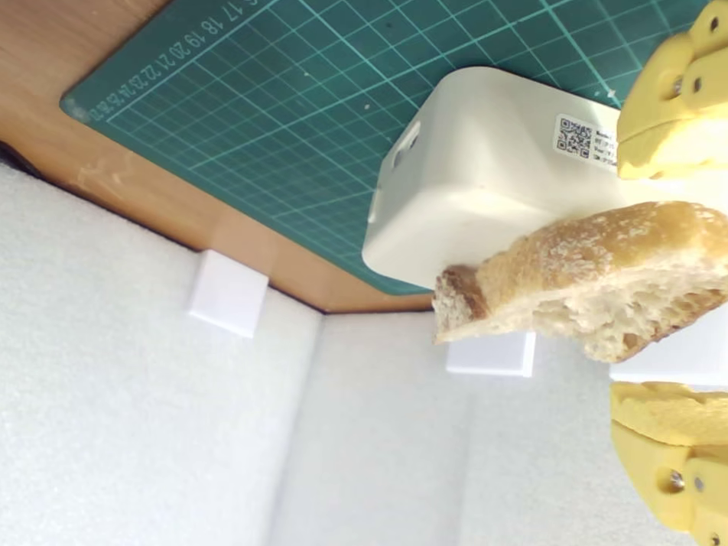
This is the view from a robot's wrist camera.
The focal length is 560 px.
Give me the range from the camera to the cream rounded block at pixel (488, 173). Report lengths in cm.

21.1 centimeters

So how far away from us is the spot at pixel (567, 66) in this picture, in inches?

8.6 inches

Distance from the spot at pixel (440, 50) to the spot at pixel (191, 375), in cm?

37.7 centimeters

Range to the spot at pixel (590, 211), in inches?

8.5 inches

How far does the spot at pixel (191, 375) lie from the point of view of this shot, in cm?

50.2 centimeters

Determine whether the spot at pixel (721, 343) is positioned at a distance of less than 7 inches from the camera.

no

